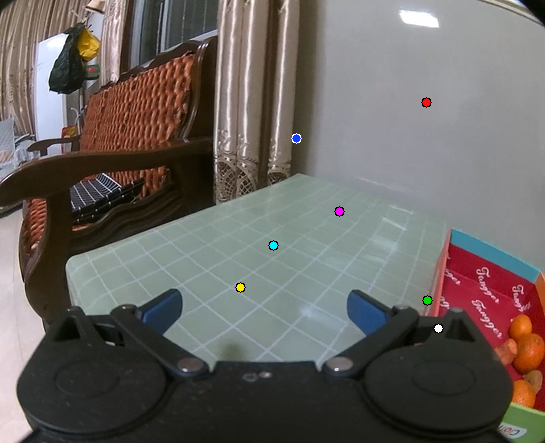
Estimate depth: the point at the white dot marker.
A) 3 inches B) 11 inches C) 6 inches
A
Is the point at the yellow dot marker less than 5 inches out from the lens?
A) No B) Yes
A
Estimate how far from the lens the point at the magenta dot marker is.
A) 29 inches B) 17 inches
B
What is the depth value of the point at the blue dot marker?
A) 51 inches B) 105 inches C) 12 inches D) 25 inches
D
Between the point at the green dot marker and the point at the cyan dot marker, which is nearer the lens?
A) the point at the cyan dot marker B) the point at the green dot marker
B
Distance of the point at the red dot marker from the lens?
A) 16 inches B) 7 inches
A
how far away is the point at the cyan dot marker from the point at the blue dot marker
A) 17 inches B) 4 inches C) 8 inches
A
